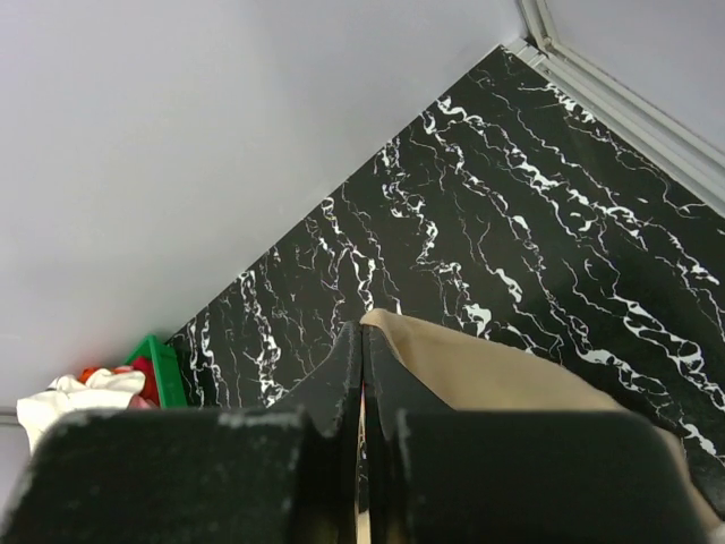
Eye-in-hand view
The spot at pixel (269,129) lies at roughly 26 inches from the camera.
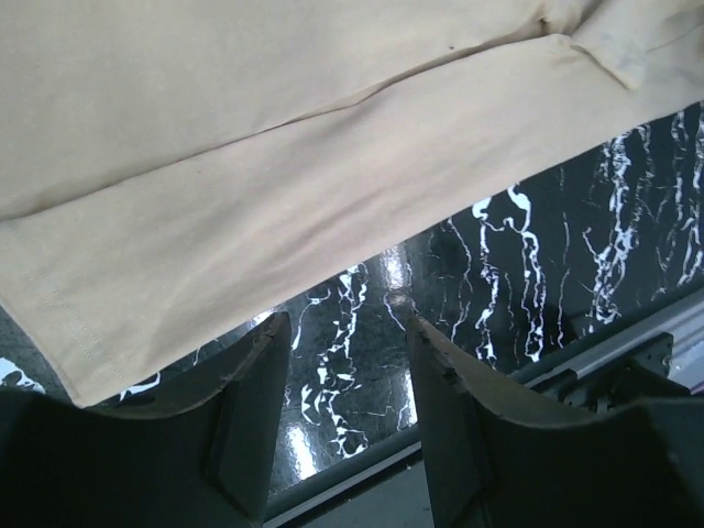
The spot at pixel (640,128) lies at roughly 17 inches from the camera.
